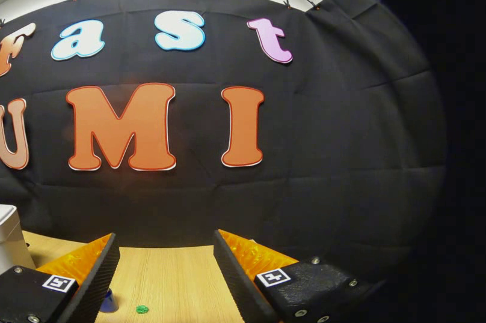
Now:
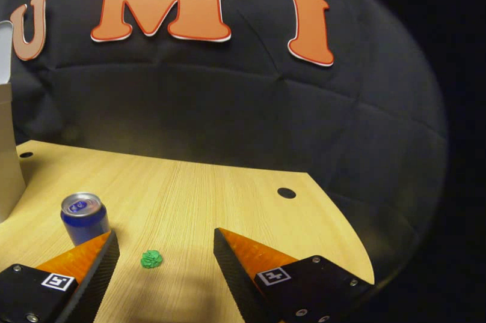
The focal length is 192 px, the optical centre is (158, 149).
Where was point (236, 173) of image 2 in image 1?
[193, 253]
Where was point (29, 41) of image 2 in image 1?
[12, 151]
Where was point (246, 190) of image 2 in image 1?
[201, 266]
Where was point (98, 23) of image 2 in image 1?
[73, 152]
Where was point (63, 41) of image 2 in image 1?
[44, 160]
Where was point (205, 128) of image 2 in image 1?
[164, 227]
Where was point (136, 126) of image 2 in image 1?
[112, 229]
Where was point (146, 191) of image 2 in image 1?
[129, 276]
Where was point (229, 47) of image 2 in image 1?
[175, 172]
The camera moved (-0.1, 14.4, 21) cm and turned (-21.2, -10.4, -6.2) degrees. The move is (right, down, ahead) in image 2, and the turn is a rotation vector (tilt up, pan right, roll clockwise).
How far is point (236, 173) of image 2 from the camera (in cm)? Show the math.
Match in image 1: (193, 253)
Lens distortion: too large to triangulate
Depth ≈ 52.6 cm
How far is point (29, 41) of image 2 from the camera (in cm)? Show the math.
Match in image 1: (12, 151)
Lens distortion: too large to triangulate
Depth ≈ 45.2 cm
